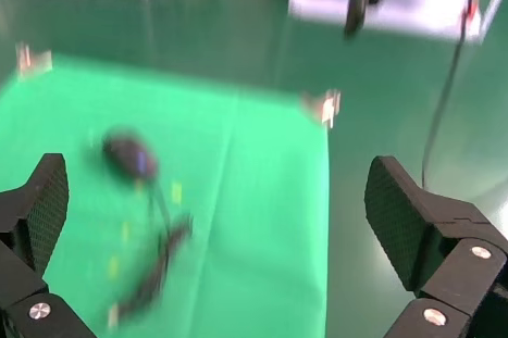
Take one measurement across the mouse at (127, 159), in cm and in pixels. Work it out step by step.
Actual size ≈ 5.4 cm
Endpoints: (118, 169), (143, 144)
Size in the image = √((143 - 118)² + (169 - 144)²) = 35 px
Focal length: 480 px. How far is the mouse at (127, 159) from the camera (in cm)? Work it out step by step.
Depth = focal length × actual size / size in the image = 480 × 5.4 / 35 = 74.1 cm
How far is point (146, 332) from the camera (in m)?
0.535
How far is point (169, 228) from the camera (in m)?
0.645
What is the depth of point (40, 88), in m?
0.868
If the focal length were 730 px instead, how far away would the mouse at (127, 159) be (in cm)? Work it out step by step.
Depth = focal length × actual size / size in the image = 730 × 5.4 / 35 = 112.6 cm
